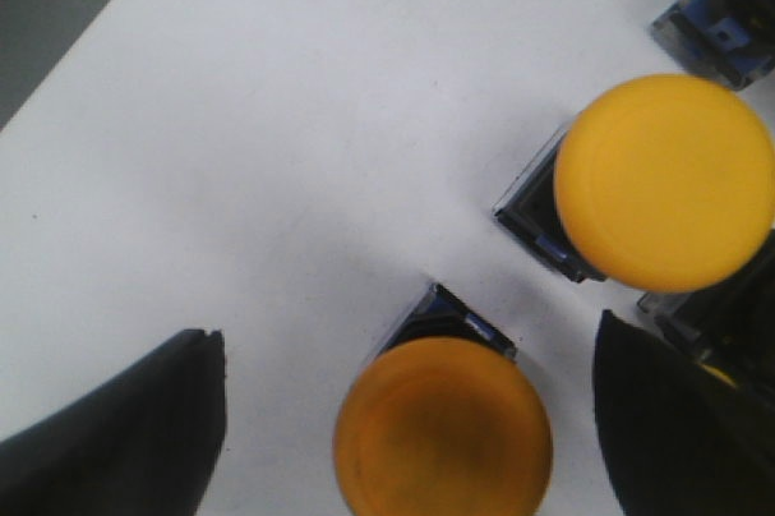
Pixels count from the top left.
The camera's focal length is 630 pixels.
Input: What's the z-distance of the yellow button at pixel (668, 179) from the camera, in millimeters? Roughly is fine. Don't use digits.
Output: one hundred ten millimetres
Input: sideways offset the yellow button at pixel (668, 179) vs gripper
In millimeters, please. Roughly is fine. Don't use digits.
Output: right: forty-five millimetres
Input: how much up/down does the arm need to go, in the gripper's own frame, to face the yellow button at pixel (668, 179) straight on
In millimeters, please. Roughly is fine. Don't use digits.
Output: up: forty-one millimetres
